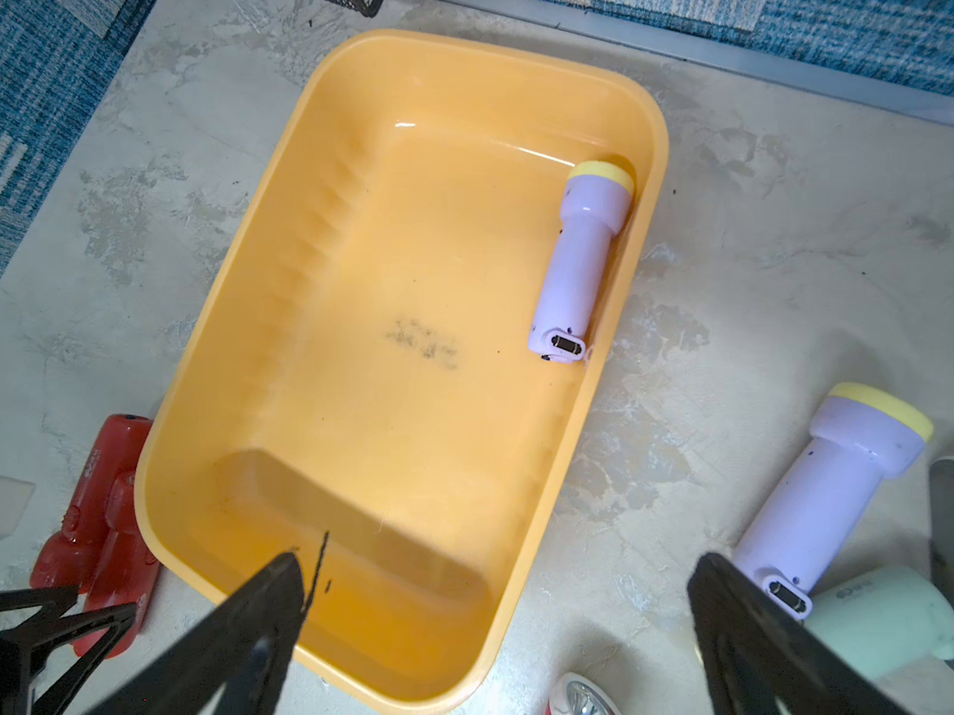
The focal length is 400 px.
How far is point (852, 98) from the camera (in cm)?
28.7
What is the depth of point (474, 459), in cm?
28.9
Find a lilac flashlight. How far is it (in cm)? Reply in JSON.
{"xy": [584, 248], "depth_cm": 26.6}
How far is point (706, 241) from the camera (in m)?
0.284
